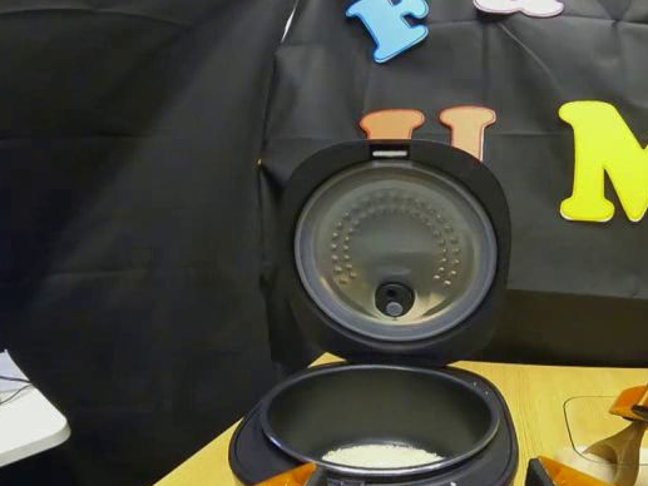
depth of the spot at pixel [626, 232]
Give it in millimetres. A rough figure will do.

588 millimetres.

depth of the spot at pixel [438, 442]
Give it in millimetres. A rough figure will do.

307 millimetres.

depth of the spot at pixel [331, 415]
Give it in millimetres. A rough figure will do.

335 millimetres.

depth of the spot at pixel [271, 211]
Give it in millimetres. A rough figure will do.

1004 millimetres.

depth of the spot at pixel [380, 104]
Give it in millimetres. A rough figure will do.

911 millimetres.

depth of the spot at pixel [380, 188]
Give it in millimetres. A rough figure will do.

336 millimetres.

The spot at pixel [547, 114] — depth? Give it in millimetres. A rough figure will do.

679 millimetres.

